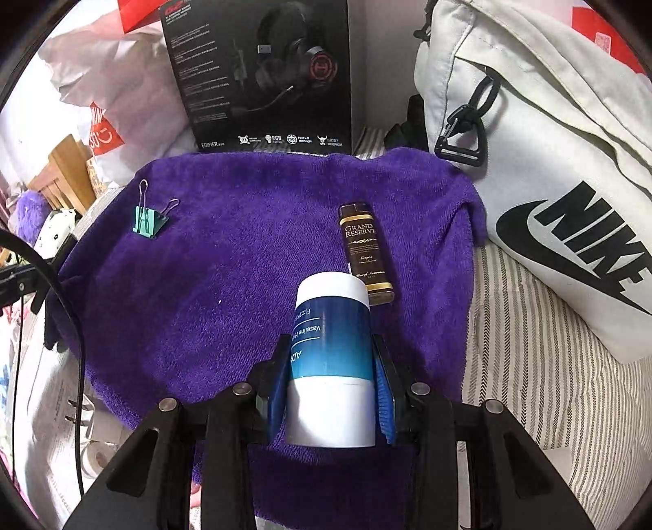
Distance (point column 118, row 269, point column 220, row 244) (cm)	12
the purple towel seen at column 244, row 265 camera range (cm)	16
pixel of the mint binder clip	column 146, row 221
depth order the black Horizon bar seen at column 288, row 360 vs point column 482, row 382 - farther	Can't see any black Horizon bar.
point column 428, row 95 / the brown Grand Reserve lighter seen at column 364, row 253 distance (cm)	13
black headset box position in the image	column 264, row 77
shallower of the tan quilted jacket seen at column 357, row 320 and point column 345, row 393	Not in this picture.
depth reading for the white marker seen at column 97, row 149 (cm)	White marker not found.
